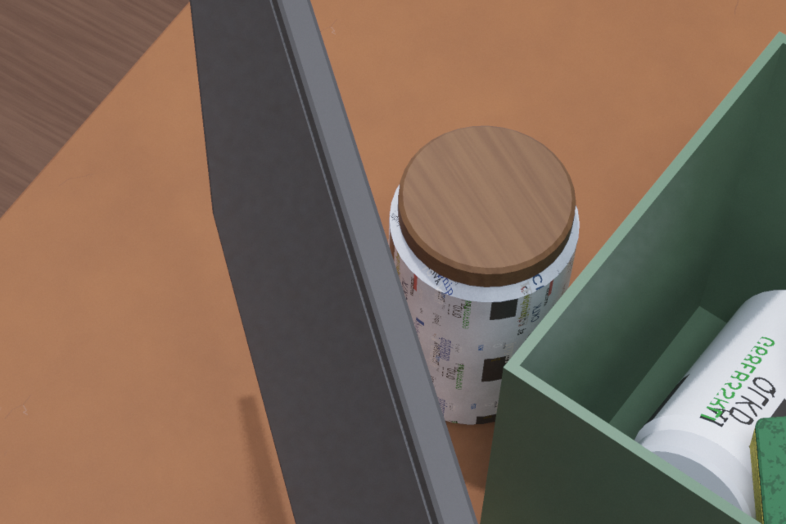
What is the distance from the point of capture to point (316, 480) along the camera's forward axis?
63.8cm

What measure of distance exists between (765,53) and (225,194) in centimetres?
23.0

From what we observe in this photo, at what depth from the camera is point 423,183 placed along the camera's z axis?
0.836 metres

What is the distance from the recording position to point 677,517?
701 mm

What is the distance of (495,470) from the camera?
30.49 inches

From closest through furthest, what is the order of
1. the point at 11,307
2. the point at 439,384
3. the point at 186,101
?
1. the point at 439,384
2. the point at 11,307
3. the point at 186,101

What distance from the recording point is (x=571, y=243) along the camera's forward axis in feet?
2.765

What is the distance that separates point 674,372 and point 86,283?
0.302 m

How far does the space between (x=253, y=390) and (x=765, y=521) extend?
0.294m

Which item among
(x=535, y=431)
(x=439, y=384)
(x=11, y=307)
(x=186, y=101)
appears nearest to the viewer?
(x=535, y=431)

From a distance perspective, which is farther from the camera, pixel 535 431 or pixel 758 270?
pixel 758 270

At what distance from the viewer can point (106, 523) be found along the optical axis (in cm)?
90.5

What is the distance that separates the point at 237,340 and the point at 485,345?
0.154 m

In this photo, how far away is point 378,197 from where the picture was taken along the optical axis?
1.005 meters

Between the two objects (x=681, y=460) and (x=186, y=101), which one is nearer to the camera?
(x=681, y=460)

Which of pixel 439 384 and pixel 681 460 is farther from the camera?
pixel 439 384

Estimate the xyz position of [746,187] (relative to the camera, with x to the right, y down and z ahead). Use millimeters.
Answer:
(163, -34, 874)

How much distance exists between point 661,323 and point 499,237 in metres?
0.125

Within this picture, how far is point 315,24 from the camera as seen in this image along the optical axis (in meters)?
0.466

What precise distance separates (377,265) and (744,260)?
0.517m

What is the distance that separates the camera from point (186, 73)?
1046 mm

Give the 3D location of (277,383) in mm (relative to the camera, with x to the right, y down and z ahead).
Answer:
(-43, 45, 707)

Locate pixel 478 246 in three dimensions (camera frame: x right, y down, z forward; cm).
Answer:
(3.7, -0.7, 82.0)
